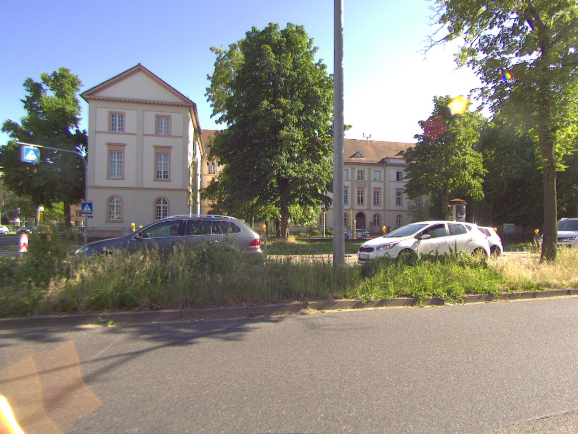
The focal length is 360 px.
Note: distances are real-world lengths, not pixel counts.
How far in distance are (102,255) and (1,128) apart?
120 feet

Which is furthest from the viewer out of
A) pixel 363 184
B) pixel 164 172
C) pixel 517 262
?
pixel 363 184

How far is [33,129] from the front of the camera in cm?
3142

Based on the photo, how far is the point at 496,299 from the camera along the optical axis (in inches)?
272

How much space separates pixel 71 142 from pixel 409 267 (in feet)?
113

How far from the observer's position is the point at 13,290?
5.28 metres

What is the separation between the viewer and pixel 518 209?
37604 mm

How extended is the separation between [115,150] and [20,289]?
1225 inches

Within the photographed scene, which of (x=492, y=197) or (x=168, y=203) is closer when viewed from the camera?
(x=168, y=203)

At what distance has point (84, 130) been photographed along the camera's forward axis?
39.5 m

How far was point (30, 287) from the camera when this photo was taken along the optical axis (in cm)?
523

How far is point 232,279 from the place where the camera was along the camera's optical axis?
19.4ft

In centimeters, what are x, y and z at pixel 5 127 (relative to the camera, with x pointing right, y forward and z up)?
(-2620, 3338, 794)

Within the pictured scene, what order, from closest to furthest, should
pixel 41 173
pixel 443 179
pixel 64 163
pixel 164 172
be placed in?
1. pixel 443 179
2. pixel 41 173
3. pixel 64 163
4. pixel 164 172

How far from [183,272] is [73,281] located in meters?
1.60

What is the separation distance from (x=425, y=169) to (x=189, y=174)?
79.0 ft

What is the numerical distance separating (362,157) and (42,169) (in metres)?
48.9

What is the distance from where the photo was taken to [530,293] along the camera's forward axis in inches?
289

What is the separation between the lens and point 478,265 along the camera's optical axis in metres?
7.71

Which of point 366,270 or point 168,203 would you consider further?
point 168,203

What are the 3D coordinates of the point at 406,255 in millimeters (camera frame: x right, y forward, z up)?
(2701, 8101, -849)

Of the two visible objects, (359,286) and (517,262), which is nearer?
(359,286)

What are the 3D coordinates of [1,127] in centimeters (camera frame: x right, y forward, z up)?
(-2671, 3360, 804)
